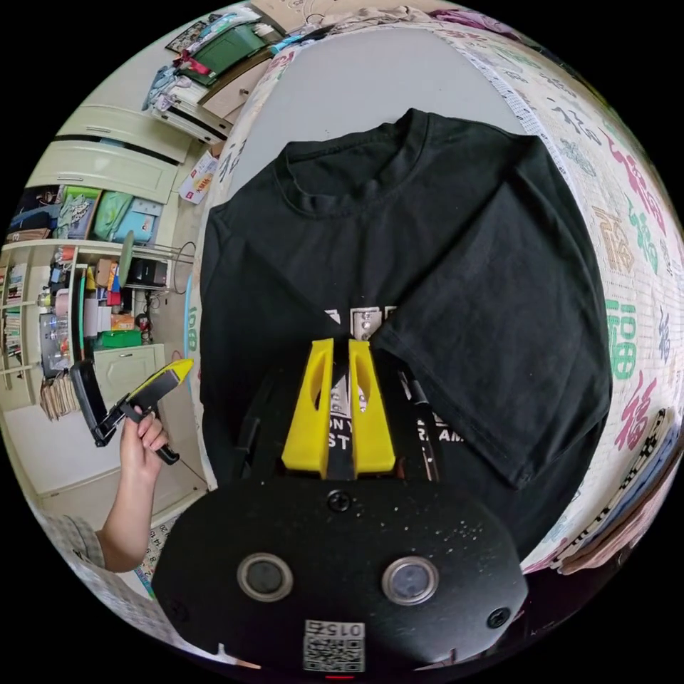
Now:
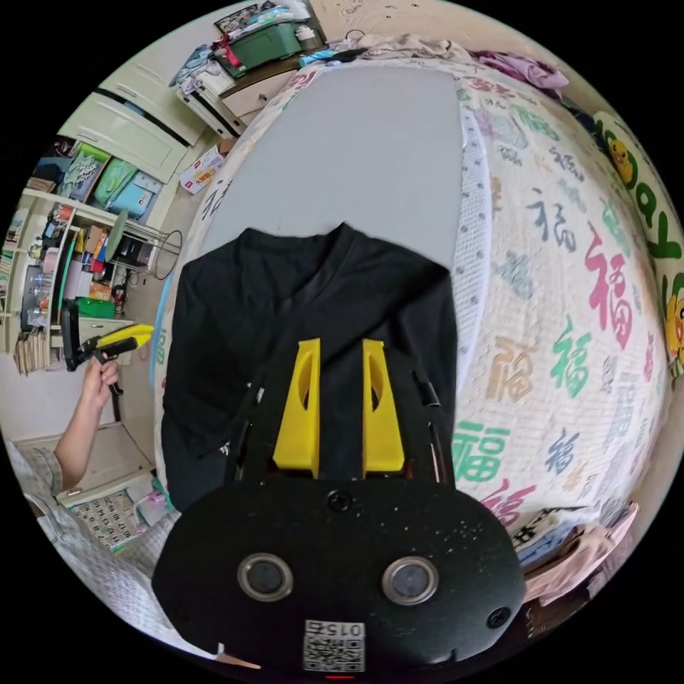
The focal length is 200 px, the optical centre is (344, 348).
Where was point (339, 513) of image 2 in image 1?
on the gripper
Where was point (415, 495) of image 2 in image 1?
on the gripper
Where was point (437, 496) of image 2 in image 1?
on the gripper
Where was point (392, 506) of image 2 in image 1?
on the gripper
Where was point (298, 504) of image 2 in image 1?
on the gripper
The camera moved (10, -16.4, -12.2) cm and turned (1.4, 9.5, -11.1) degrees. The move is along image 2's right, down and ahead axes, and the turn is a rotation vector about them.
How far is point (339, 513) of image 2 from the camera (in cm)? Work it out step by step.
In image 1: it moves with the camera, so can't triangulate
Depth ≈ 4.2 cm
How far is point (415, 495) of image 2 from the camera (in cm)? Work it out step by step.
In image 1: it moves with the camera, so can't triangulate
Depth ≈ 4.5 cm
